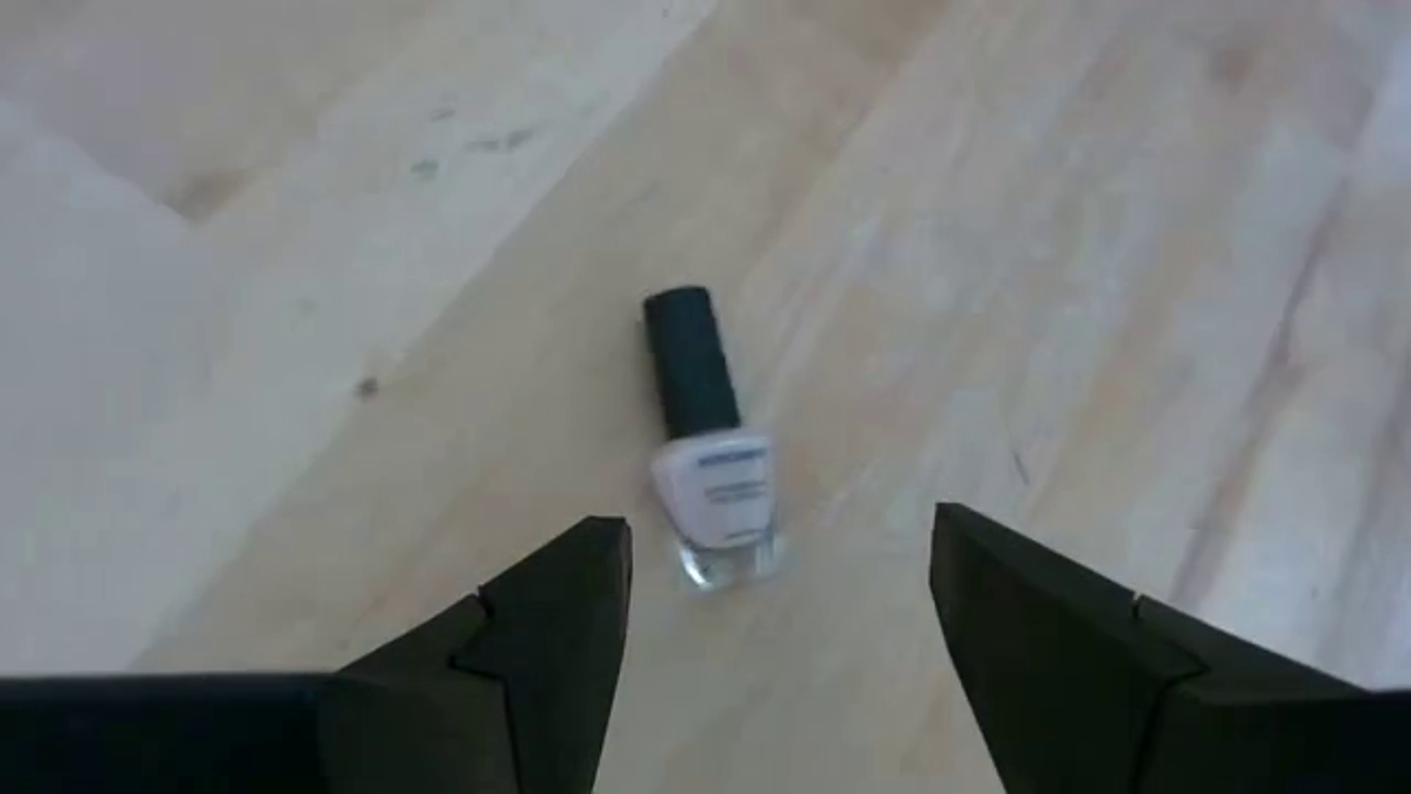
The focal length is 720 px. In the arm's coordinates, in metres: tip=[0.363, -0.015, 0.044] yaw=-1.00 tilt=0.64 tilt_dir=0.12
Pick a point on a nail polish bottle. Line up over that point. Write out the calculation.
Nail polish bottle: pixel (706, 448)
Going straight down, the gripper lands at: (697, 539)
Offset right in the picture ≈ 0.000 m
Offset up in the picture ≈ 0.018 m
Picture right, in the arm's axes = (cos(yaw), sin(yaw)) = (cos(-1.00), sin(-1.00)) = (0.540, -0.841)
Picture up, in the arm's axes = (-sin(yaw), cos(yaw)) = (0.841, 0.540)
Move = offset right × picture right + offset up × picture up = 0.000 × (0.540, -0.841) + 0.018 × (0.841, 0.540) = (0.015, 0.010) m
Target = tip + move = (0.363, -0.015) + (0.015, 0.010) = (0.378, -0.005) m
Distance to move = √(0.015² + 0.010²) = 0.018 m
Lined up to begin with (within 0.02 m)? 0.018 < 0.02, so yes
